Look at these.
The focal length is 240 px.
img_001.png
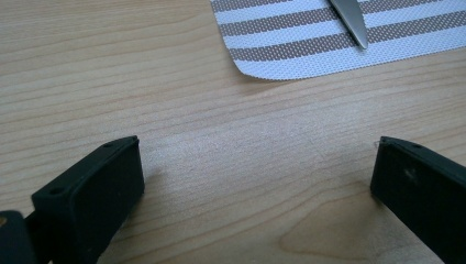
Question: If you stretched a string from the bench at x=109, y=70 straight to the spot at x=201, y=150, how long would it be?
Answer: It comes to 6.6 cm.

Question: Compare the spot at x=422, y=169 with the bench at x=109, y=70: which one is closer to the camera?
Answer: the spot at x=422, y=169

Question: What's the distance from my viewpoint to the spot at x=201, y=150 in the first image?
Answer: Approximately 10.3 cm.

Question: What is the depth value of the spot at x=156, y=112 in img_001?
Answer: That's 11.1 cm.

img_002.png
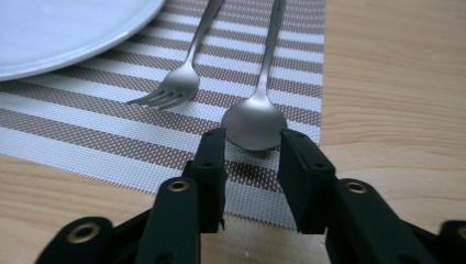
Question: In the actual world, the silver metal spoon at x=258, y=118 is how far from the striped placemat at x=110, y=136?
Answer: Somewhere around 8.3 cm.

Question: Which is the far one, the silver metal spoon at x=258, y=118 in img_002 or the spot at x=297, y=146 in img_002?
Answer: The silver metal spoon at x=258, y=118 in img_002 is farther.

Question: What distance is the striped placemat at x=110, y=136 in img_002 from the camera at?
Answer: Maybe 13.2 cm.

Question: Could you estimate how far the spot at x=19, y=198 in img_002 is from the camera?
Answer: 11.3 cm, roughly.

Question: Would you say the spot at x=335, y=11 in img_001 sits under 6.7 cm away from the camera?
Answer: No.

